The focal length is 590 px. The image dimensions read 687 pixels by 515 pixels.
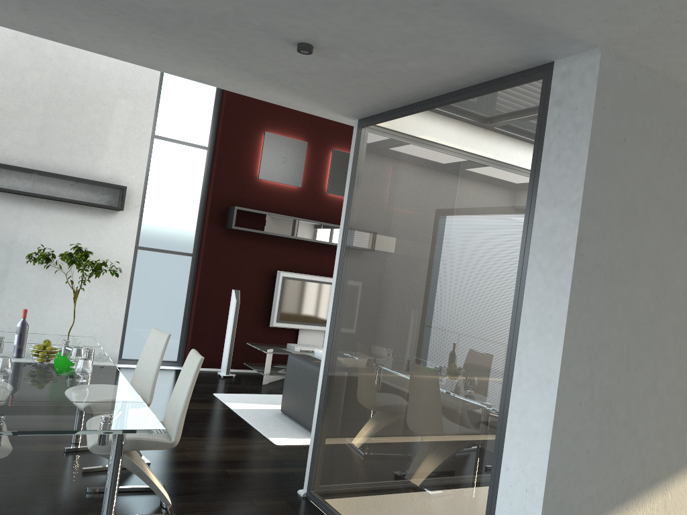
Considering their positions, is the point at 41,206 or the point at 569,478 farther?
the point at 41,206

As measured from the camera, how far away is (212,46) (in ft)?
10.4

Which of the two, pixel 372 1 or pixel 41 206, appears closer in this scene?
pixel 372 1

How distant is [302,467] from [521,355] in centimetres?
272

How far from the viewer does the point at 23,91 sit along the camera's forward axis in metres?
6.96

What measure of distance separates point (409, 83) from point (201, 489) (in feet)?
9.77

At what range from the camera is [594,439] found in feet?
8.60

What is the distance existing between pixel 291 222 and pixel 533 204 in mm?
5914

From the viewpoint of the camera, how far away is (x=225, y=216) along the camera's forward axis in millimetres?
8243

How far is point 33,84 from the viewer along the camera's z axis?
701cm

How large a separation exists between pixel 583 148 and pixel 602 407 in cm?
114

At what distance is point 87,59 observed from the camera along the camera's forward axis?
23.9 feet

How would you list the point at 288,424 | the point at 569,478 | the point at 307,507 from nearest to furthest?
the point at 569,478, the point at 307,507, the point at 288,424

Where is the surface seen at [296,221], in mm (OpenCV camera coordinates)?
(-672, -510, 8458)

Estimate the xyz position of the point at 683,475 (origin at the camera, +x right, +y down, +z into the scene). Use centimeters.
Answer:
(170, 109, 297)

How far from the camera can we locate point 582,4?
7.18ft

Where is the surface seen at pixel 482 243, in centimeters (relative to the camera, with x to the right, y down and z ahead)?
(70, -7, 300)

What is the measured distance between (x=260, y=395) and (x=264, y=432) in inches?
61.2

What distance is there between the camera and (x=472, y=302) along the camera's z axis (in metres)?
3.00

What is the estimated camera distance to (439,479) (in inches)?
120

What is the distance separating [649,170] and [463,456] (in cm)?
161

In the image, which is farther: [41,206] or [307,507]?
[41,206]

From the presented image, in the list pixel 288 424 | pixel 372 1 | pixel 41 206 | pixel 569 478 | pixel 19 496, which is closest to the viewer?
pixel 372 1
